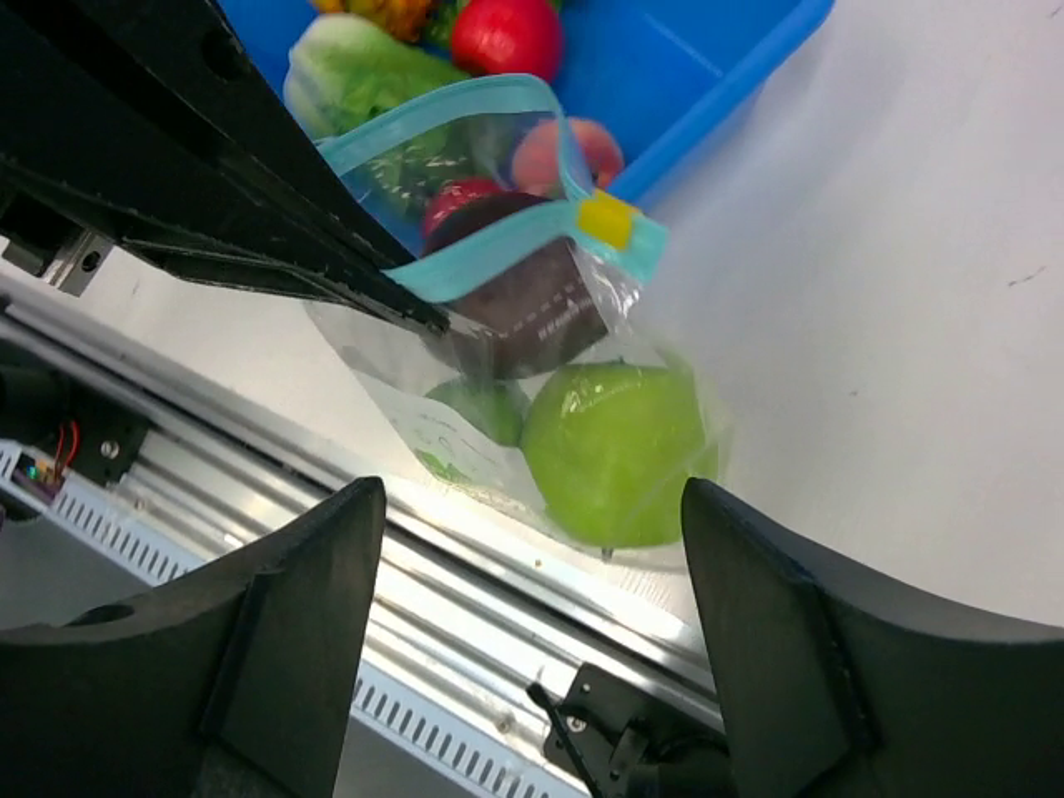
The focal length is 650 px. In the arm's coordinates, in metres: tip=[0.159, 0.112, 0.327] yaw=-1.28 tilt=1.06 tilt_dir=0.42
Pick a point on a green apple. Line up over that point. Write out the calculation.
Green apple: pixel (615, 441)
Where the gripper would land: (582, 499)
Gap right in the picture ≈ 0.013 m
Gap up in the picture ≈ 0.018 m
Picture right, in the arm's axes = (cos(yaw), sin(yaw)) = (cos(-1.28), sin(-1.28)) = (0.287, -0.958)
Picture up, in the arm's axes = (-sin(yaw), cos(yaw)) = (0.958, 0.287)
Move = gap right × picture right + gap up × picture up = 0.013 × (0.287, -0.958) + 0.018 × (0.958, 0.287) = (0.021, -0.007) m
New position = tip + move = (0.159, 0.112) + (0.021, -0.007) = (0.180, 0.105) m
Distance to move = √(0.021² + (-0.007)²) = 0.022 m
Lined up before moving (within 0.02 m)? 0.022 ≥ 0.02, so no
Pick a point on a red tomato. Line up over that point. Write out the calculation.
Red tomato: pixel (501, 37)
Where the gripper would land: (582, 499)
Gap right in the picture ≈ -0.077 m
Gap up in the picture ≈ 0.318 m
Picture right, in the arm's axes = (cos(yaw), sin(yaw)) = (cos(-1.28), sin(-1.28)) = (0.287, -0.958)
Picture up, in the arm's axes = (-sin(yaw), cos(yaw)) = (0.958, 0.287)
Move = gap right × picture right + gap up × picture up = -0.077 × (0.287, -0.958) + 0.318 × (0.958, 0.287) = (0.283, 0.165) m
New position = tip + move = (0.159, 0.112) + (0.283, 0.165) = (0.442, 0.277) m
Distance to move = √(0.283² + 0.165²) = 0.328 m
Lined up before moving (within 0.02 m)? 0.328 ≥ 0.02, so no
